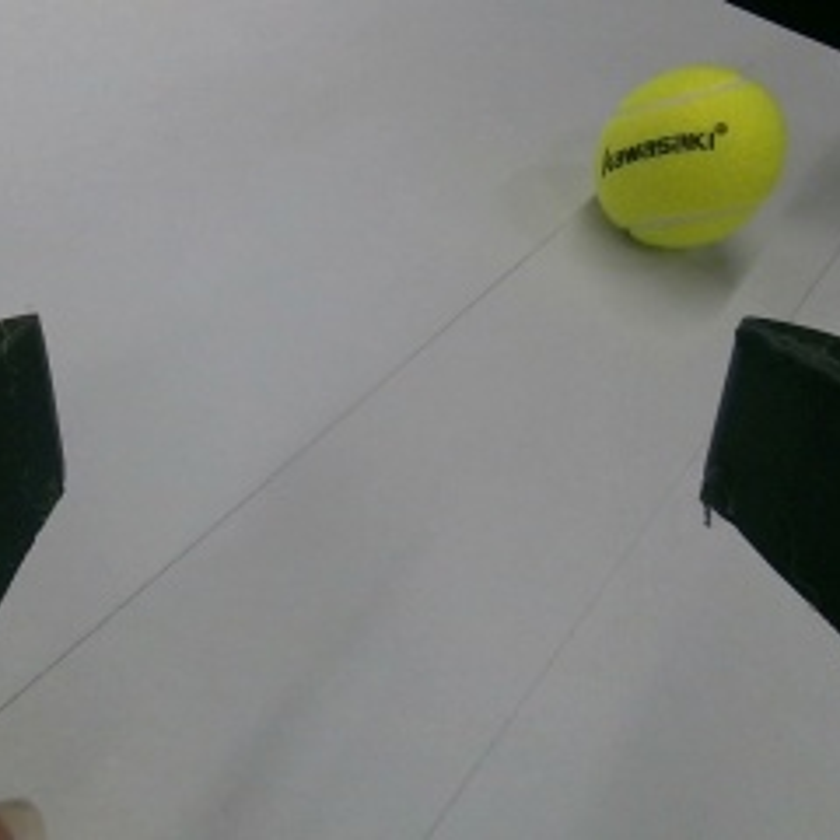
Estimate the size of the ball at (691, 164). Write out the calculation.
Real size ≈ 6.4 cm
Edge pixels: (691, 68), (691, 246)
Apparent size = 246 − 68 = 178 px
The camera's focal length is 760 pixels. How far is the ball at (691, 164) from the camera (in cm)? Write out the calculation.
Distance = focal length × real size / apparent size = 760 × 6.4 / 178 = 27.3 cm
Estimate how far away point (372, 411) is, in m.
0.243
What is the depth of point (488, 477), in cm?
23.4
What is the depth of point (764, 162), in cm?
26.9
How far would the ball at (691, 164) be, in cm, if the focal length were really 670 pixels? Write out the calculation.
Distance = focal length × real size / apparent size = 670 × 6.4 / 178 = 24.1 cm
